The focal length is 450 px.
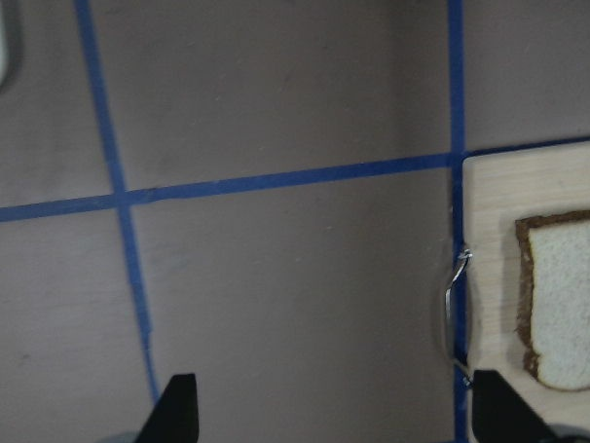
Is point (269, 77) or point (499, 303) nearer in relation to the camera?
point (269, 77)

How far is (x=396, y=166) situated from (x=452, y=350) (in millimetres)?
154

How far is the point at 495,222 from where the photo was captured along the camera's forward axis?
319 mm

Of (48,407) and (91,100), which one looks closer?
(91,100)

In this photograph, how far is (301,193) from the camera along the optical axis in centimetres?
32.0

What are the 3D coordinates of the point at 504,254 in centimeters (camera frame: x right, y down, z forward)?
(15.1, 2.4, 32.4)

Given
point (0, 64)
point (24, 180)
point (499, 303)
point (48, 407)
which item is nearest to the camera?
point (0, 64)

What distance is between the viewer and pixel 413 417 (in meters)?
0.369

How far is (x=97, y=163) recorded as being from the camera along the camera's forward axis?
31.0 centimetres

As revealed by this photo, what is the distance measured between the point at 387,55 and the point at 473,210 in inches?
4.83

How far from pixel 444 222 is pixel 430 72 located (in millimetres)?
106

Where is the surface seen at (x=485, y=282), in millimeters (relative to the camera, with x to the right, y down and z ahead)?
(139, 45, 330)

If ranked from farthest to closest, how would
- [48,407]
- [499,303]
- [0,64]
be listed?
[48,407]
[499,303]
[0,64]

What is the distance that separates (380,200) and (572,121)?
0.145 metres

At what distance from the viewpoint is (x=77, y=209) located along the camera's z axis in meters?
0.317

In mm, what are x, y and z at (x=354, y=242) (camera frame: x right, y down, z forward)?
(44, 16, 331)

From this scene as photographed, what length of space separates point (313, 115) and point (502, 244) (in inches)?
6.43

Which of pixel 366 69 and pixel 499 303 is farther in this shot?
pixel 499 303

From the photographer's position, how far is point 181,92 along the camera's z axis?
30.0 centimetres

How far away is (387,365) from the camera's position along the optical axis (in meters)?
0.357

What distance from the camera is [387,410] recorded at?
0.367 metres

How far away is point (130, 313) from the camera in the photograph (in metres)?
0.338
